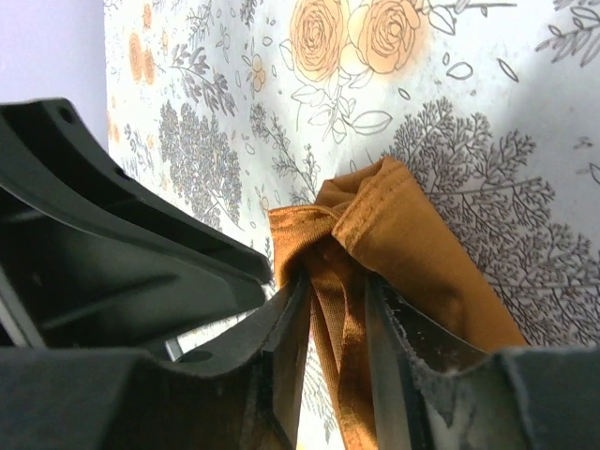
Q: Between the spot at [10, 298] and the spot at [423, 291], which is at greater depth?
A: The spot at [10, 298]
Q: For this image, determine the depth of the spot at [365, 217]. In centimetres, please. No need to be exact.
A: Approx. 12 cm
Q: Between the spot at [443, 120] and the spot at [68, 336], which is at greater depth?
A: The spot at [68, 336]
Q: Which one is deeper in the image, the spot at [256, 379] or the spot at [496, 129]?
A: The spot at [496, 129]
